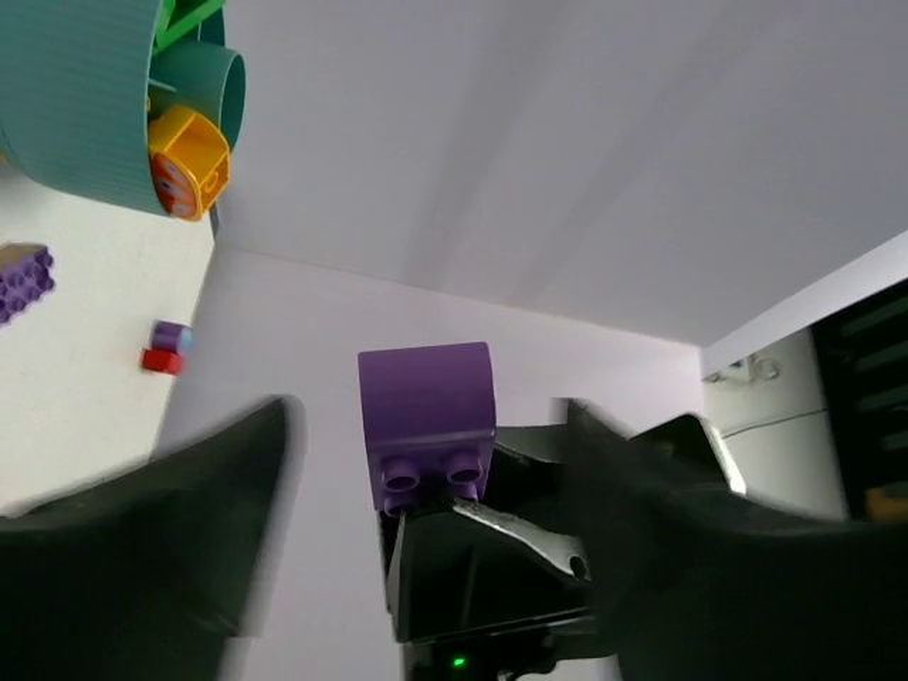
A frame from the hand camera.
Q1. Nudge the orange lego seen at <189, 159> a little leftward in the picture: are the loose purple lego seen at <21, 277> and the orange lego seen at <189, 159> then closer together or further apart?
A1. Closer together

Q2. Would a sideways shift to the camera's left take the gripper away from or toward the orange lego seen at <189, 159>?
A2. Toward

